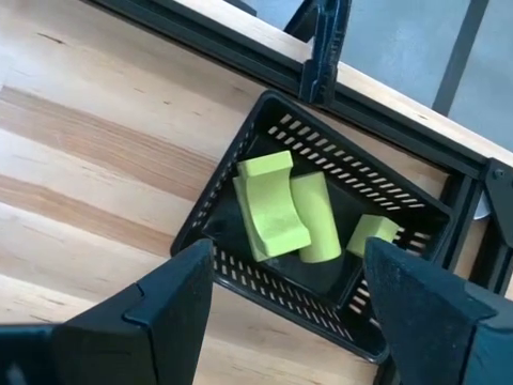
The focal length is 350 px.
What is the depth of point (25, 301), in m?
0.226
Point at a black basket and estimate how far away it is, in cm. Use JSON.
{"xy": [313, 293], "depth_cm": 26.6}
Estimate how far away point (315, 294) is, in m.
0.266
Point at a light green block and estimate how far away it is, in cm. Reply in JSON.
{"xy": [309, 185], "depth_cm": 23.5}
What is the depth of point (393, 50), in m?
1.170
